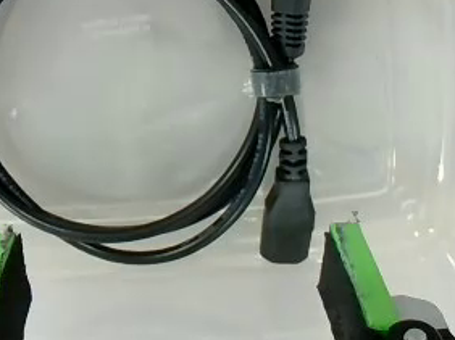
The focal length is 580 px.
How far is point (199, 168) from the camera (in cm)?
27.1
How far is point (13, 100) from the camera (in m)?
0.273
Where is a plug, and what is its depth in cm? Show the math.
Position in the image: (289, 215)
Edge pixels: (267, 198), (312, 201)
Apparent size = √((312 − 267)² + (201 − 198)²) = 45 px
Actual size ≈ 2.0 cm
Distance from the camera = focal length × actual size / apparent size = 580 × 2.0 / 45 = 25.8 cm
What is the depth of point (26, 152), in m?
0.280
